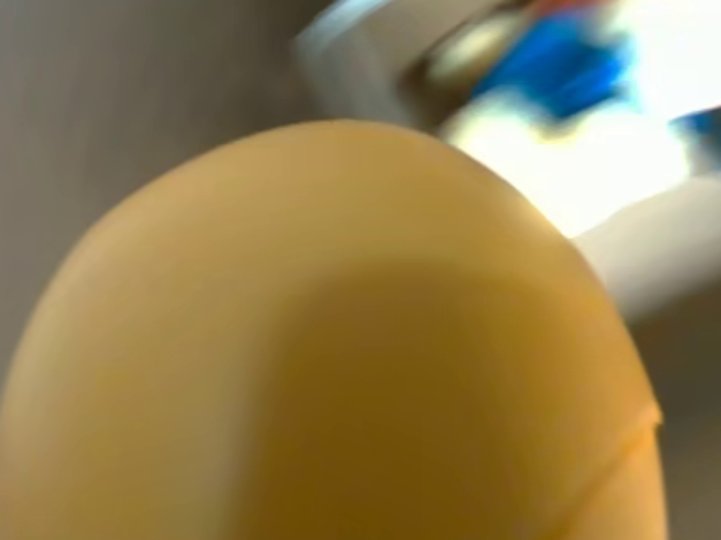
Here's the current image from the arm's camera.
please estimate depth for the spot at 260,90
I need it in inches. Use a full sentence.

The distance between the lens and the spot at 260,90 is 10.8 in.

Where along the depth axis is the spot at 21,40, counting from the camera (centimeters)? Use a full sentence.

Seen from the camera, the spot at 21,40 lies at a depth of 29.0 cm.

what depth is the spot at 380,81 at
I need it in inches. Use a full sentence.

The distance from the camera to the spot at 380,81 is 10.6 in.

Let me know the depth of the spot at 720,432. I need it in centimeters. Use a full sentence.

The depth of the spot at 720,432 is 25.2 cm.

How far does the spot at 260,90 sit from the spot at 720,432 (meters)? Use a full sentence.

In the real scene, the spot at 720,432 and the spot at 260,90 are separated by 0.244 m, point to point.

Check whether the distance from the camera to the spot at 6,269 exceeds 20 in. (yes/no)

no

